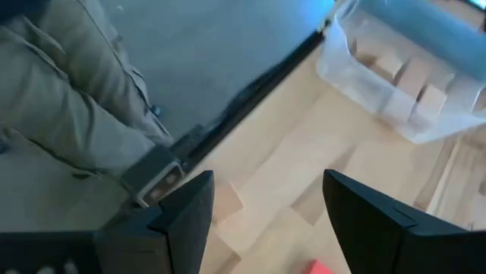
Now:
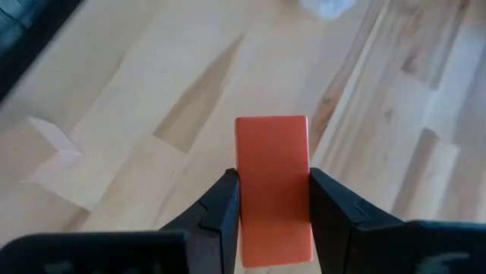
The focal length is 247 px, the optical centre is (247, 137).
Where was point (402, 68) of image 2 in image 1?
[479, 191]
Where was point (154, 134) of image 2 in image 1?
[291, 207]
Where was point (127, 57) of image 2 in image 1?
[278, 148]
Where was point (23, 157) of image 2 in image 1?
[222, 205]
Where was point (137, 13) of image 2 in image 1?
[286, 120]
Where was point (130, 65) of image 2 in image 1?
[279, 154]
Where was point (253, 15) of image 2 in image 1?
[362, 133]
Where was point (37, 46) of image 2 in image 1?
[224, 132]
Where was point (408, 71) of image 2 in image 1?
[483, 194]
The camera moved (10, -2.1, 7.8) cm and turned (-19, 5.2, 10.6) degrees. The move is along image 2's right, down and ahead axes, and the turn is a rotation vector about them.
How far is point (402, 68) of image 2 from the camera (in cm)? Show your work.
Match in image 1: (479, 191)
Lens distortion: small
Without the rotation = (479, 191) rotated by (19, -5.2, -10.6) degrees = (440, 69)
Parallax in x = 440 - 402 = 38 px
Pixels from centre = 440 - 247 = 193 px
Depth = (focal length · move right - pixels from centre · move ahead) / parallax = (247 · 10 - 193 · 7.8) / 38 = (2470 - 1505.4) / 38 = 964.6 / 38 = 25.4 cm
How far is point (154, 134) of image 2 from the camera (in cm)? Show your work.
Match in image 1: (291, 207)
Lens distortion: small
Without the rotation = (291, 207) rotated by (19, -5.2, -10.6) degrees = (271, 117)
Parallax in x = 271 - 154 = 117 px
Pixels from centre = 271 - 247 = 24 px
Depth = (focal length · move right - pixels from centre · move ahead) / parallax = (247 · 10 - 24 · 7.8) / 117 = (2470 - 187.2) / 117 = 2282.8 / 117 = 19.5 cm
